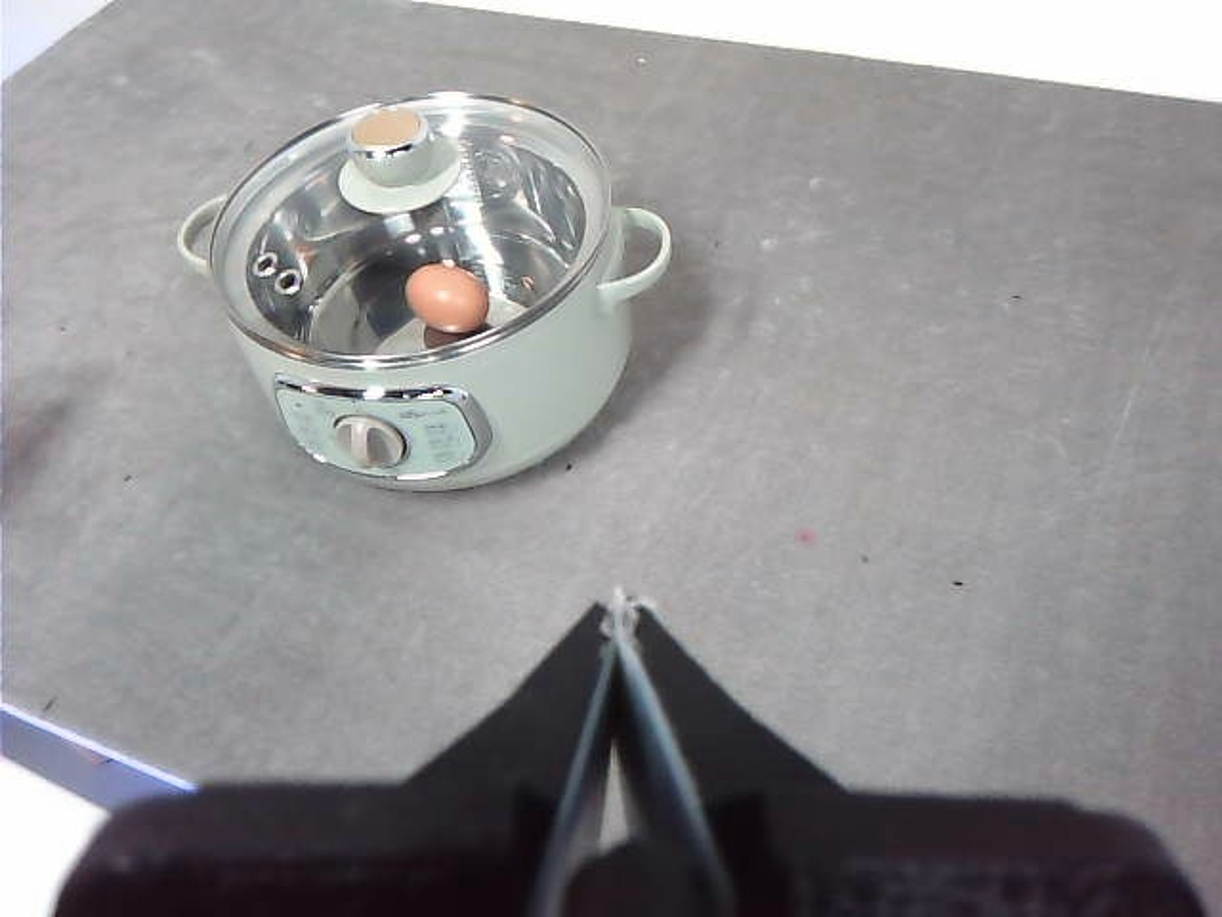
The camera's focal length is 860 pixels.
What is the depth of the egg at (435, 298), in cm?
51.6
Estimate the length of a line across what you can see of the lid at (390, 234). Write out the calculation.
Real span ≈ 23.0 cm
Edge pixels: (213, 266), (608, 196)
Span in the image = √((608 - 213)² + (266 - 196)²) = 401 px
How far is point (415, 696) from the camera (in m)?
0.48
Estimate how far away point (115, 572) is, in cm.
53.5
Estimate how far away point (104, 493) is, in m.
0.57
